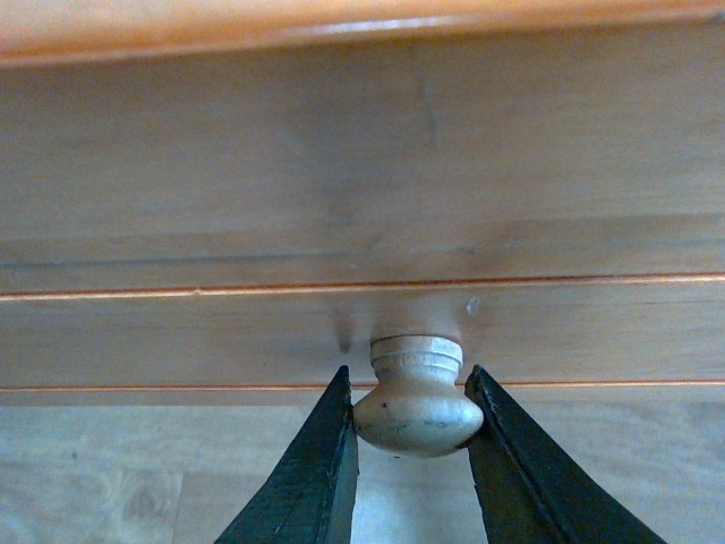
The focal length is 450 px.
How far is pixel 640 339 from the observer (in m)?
0.087

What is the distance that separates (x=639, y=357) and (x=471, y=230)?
0.209 feet

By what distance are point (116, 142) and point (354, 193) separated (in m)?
0.026

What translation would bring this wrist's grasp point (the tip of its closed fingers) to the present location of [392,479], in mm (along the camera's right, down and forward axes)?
(17, 148, 277)

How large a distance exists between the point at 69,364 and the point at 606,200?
113mm

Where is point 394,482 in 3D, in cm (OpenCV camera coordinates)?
(2.6, 17.2, 37.6)

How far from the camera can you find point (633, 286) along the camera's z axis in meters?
0.066

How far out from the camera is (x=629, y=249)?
2.40 inches

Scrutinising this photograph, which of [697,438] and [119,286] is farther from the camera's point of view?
[697,438]

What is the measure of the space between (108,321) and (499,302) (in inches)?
2.57

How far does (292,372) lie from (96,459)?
0.399m

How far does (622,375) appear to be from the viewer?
111mm

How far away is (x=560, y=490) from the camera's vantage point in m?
0.064

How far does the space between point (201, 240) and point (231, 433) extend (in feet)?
1.270

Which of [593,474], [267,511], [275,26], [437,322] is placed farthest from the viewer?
[593,474]

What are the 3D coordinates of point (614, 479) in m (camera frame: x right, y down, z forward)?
(0.203, 0.164, 0.362)

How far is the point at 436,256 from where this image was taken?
63 mm

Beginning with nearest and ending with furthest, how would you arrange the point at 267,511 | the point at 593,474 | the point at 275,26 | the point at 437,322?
the point at 275,26, the point at 267,511, the point at 437,322, the point at 593,474

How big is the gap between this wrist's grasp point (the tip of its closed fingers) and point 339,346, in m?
0.017

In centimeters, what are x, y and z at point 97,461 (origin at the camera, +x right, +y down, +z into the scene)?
(-24.1, 16.7, 40.5)

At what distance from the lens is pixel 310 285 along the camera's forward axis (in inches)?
2.69

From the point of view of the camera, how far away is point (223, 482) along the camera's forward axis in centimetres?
38.8

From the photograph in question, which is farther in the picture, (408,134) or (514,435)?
(514,435)

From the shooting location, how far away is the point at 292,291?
0.069 m

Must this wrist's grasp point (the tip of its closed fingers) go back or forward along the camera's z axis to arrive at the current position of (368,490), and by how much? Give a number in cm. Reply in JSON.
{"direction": "forward", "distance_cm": 27.5}

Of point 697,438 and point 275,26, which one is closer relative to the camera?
point 275,26

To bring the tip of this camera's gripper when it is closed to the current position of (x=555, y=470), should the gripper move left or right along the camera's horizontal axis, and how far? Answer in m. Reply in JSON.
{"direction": "right", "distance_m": 0.021}
